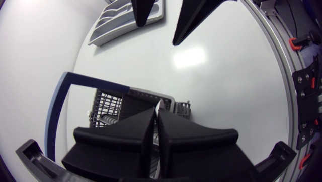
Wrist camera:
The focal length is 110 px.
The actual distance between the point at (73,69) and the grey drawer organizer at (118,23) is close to 44 centimetres.
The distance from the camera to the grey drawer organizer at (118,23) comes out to 42 centimetres.
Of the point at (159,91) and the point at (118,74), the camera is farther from the point at (118,74).
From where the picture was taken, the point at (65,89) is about 8 centimetres away.
